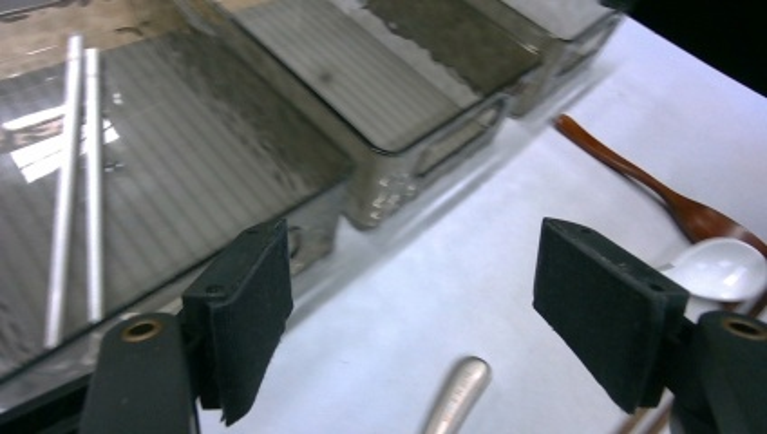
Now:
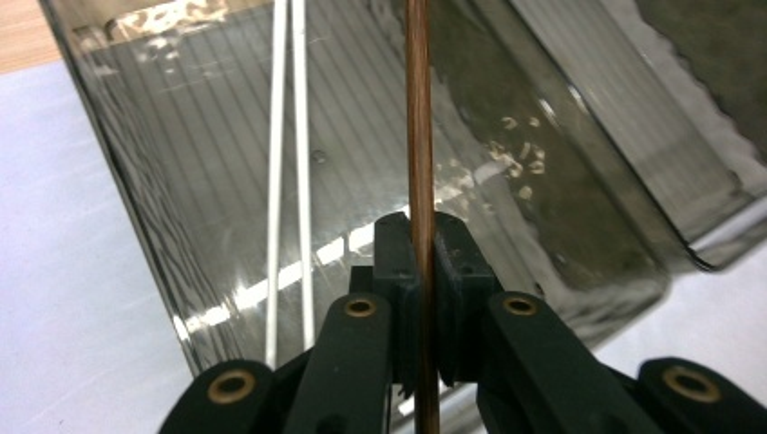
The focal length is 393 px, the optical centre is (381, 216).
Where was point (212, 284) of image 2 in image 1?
out of view
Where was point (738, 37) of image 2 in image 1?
[443, 30]
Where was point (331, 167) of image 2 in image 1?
[124, 172]
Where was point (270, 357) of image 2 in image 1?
[49, 330]
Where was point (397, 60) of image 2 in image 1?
[187, 87]
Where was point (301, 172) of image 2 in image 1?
[90, 176]
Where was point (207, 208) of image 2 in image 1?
out of view
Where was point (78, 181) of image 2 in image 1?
out of view
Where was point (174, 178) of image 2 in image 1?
out of view
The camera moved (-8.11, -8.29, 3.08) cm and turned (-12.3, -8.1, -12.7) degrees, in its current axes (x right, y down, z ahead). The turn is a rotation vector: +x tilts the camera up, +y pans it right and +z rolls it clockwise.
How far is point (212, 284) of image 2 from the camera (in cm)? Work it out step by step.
Match in image 1: out of view, so can't triangulate
Depth ≈ 18.3 cm
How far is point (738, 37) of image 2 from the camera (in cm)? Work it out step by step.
Match in image 1: (443, 30)
Lens distortion: small
Without the rotation = (443, 30) rotated by (12.3, 8.1, 12.7) degrees = (573, -68)
Disparity in x = 573 - 738 = -165 px
Pixels from centre = 573 - 381 = 192 px
Depth = (focal length · move right - pixels from centre · move ahead) / disparity = (393 · (-8.11) - 192 · 3.08) / (-165) = (-3187.23 - 591.36) / (-165) = -3778.59 / (-165) = 22.9 cm
